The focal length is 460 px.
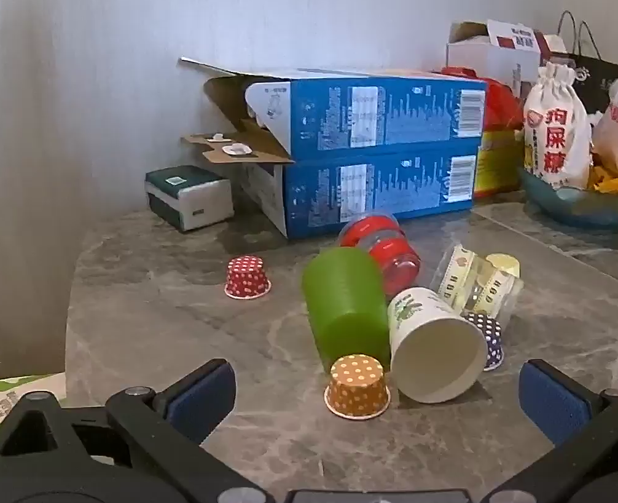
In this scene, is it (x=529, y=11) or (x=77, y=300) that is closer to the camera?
(x=77, y=300)

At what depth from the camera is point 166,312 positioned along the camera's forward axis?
0.437m

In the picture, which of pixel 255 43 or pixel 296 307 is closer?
pixel 296 307

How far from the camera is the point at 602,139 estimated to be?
1.910 ft

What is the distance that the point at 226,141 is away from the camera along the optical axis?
0.632m

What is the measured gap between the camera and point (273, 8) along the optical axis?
684mm

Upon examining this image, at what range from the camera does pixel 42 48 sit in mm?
555

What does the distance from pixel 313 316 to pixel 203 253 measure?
9.80 inches

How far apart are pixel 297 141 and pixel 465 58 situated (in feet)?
1.636

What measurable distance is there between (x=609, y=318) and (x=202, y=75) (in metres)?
0.658

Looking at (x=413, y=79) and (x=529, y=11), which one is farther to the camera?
(x=529, y=11)

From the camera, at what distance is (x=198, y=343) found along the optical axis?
0.388m

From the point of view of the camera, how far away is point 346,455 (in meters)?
0.271

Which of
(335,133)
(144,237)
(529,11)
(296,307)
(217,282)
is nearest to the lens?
(296,307)

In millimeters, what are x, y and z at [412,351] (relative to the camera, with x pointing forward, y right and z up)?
(293, 68, -66)

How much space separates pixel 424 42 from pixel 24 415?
90.8 cm

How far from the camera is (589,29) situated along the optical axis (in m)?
0.858

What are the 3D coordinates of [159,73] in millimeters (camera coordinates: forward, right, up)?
(652, -240, 274)

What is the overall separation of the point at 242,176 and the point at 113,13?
335 millimetres

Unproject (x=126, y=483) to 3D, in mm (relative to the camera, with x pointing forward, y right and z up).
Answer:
(63, -31, -36)

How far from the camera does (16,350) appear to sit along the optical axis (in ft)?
2.286

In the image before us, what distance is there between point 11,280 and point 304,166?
1.756ft

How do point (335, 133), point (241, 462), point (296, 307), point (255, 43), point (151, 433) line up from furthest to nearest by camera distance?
point (255, 43)
point (335, 133)
point (296, 307)
point (241, 462)
point (151, 433)
